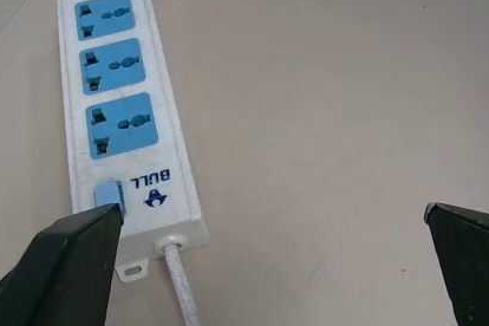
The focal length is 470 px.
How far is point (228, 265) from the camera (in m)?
0.230
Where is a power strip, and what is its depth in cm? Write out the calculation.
Position in the image: (125, 138)
Opposite edges: (66, 144), (177, 117)
Span in the image = √((177 - 66)² + (144 - 117)²) = 114 px
Physical span ≈ 5.6 cm
Distance from the camera = focal length · physical span / span in the image = 470 · 5.6 / 114 = 23.1 cm
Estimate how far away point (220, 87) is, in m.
0.280
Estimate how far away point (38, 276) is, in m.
0.068
